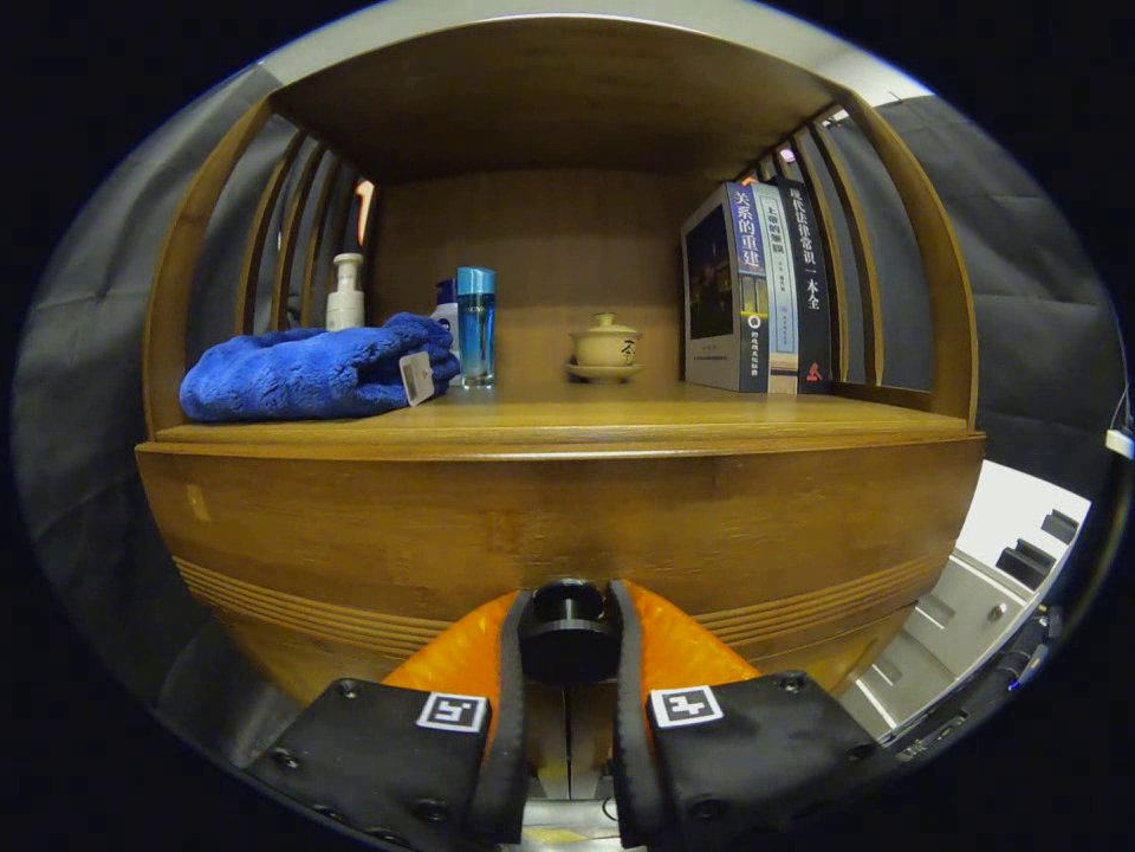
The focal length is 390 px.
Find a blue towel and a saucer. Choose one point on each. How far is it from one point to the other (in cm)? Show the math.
Blue towel: pixel (305, 374), depth ≈ 16.0 cm
Saucer: pixel (600, 374), depth ≈ 42.5 cm
Gap in the image plane ≈ 17.3 cm
Depth gap = 42.5 - 16.0 = 26.5 cm
Distance = √(gap in the image plane² + depth gap²) = √(17.3² + 26.5²) = 31.6 cm
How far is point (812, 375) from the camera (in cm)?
32.5
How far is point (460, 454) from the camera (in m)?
0.156
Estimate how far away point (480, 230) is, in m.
0.464
